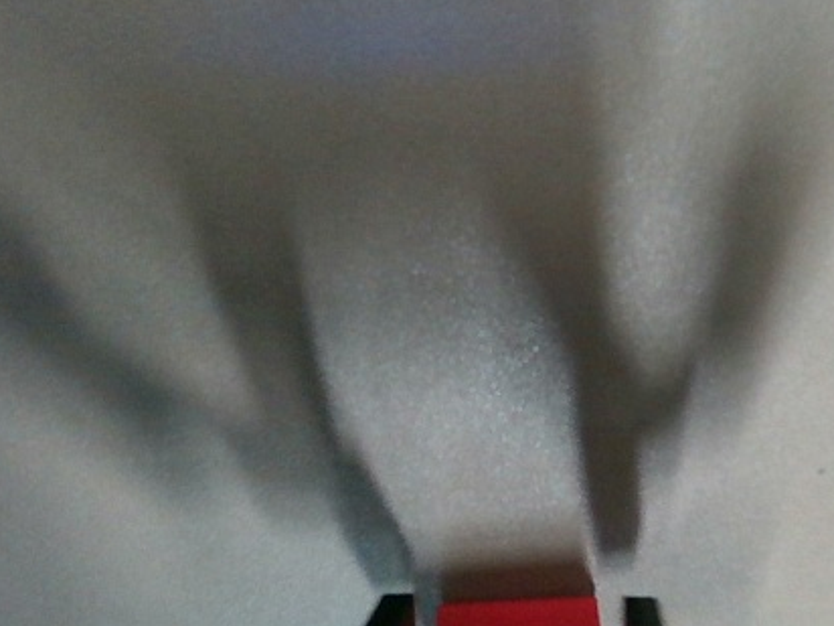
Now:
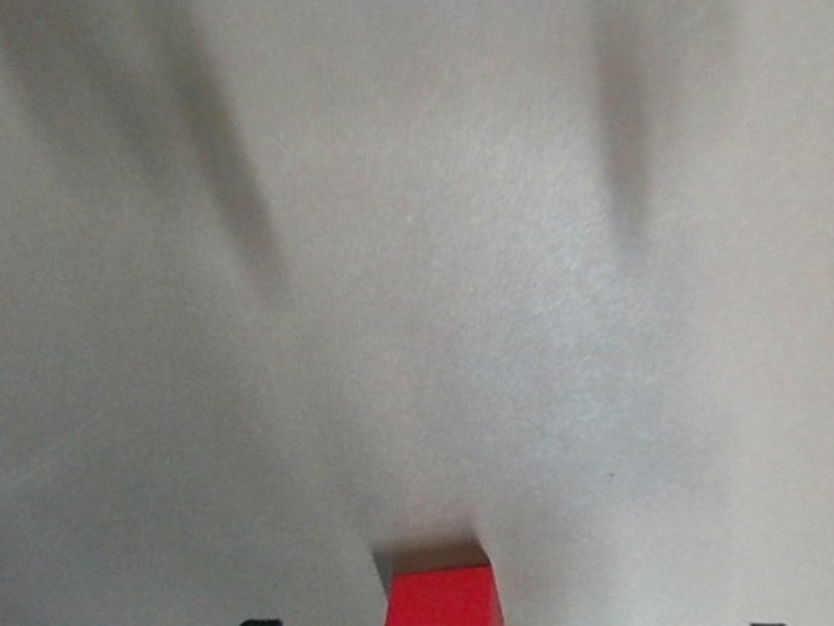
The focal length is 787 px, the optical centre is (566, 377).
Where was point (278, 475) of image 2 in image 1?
[245, 435]
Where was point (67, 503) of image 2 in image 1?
out of view
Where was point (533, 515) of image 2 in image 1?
[678, 526]
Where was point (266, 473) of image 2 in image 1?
[223, 430]
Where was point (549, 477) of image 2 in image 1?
[722, 467]
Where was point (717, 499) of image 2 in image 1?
out of view
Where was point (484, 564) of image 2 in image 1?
[581, 596]
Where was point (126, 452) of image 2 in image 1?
out of view
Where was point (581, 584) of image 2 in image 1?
out of view
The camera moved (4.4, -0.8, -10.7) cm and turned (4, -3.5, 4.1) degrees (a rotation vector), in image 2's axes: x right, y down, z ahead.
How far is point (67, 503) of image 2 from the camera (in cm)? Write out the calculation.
Match in image 1: out of view, so can't triangulate
Depth by eye ≈ 23.6 cm
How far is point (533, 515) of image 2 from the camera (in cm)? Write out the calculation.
Match in image 1: (678, 526)
Lens distortion: small
Without the rotation = (678, 526) rotated by (-4, 3.5, -4.1) degrees = (742, 575)
Shift in x = 742 - 533 = 209 px
Pixels from centre = 742 - 566 = 176 px
Depth = (focal length * move right - pixels from centre * move ahead) / shift = (787 * 4.4 - 176 * (-10.7)) / 209 = (3462.8 - (-1883.2)) / 209 = 5346 / 209 = 25.6 cm
